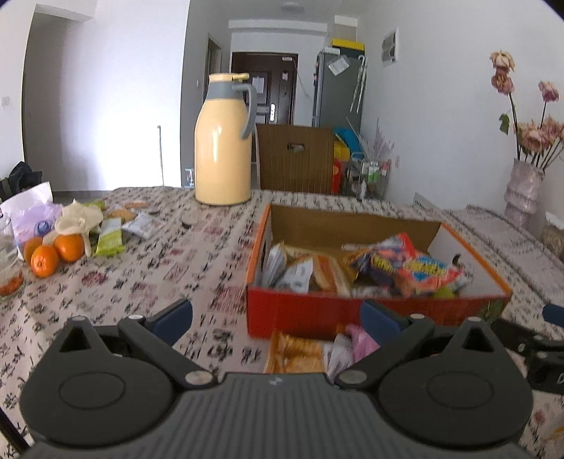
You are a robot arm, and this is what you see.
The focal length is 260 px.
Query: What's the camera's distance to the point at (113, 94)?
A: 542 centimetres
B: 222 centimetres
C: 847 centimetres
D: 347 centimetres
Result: B: 222 centimetres
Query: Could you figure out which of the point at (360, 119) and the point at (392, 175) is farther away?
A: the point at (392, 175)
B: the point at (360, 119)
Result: B: the point at (360, 119)
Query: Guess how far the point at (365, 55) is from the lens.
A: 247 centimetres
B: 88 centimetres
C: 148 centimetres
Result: A: 247 centimetres
